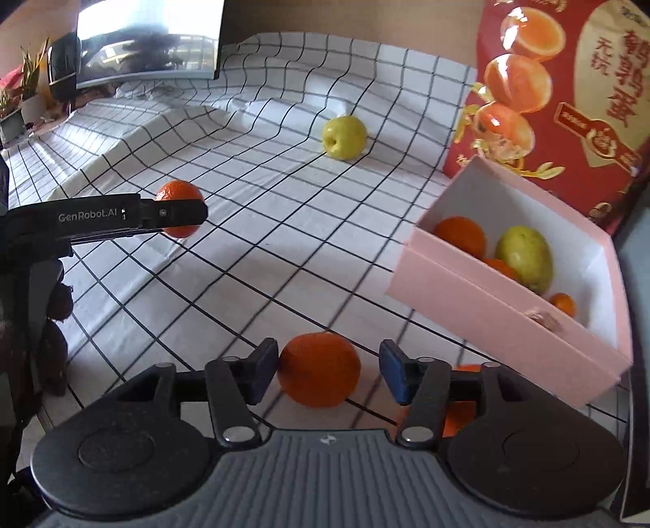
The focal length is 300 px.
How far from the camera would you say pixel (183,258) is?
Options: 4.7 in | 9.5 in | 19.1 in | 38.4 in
9.5 in
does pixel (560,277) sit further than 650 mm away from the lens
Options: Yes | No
No
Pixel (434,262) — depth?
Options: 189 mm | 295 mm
189 mm
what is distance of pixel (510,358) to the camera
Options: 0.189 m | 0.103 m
0.189 m
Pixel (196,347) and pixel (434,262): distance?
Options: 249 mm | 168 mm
168 mm
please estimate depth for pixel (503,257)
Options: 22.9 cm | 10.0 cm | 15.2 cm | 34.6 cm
22.9 cm
